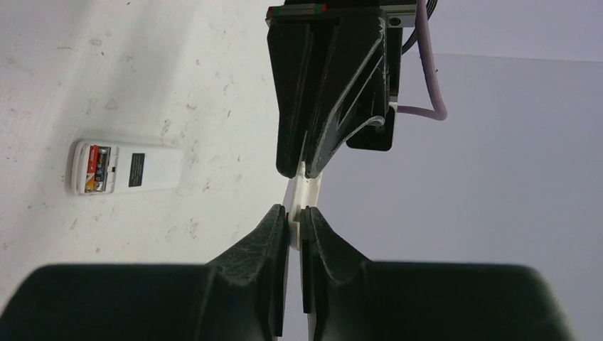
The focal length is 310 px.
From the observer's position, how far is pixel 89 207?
12.13 inches

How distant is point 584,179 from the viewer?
0.691 meters

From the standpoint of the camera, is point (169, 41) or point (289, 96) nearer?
point (289, 96)

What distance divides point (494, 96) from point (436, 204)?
0.325m

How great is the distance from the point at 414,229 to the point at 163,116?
0.619m

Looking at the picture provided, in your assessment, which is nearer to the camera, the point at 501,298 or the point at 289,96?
the point at 501,298

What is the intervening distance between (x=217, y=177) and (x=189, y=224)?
0.293 ft

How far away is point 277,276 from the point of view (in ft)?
0.354

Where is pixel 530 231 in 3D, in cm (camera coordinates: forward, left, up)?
(68.6, -51.9, -13.9)

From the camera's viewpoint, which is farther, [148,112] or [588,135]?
[588,135]

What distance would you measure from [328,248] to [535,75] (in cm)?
94.8

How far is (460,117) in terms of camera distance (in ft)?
2.604

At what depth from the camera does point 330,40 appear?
156 mm

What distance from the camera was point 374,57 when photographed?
0.155 meters

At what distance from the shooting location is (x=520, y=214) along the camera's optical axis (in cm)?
70.0

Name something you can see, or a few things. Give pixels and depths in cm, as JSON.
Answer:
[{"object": "thin white plastic plate", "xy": [299, 186], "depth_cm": 14.0}, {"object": "small white rectangular remote control", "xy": [143, 168], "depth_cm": 34.2}]

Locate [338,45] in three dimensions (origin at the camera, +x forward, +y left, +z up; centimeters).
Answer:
(14.7, -1.9, 5.9)

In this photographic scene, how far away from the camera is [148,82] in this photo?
1.138 ft
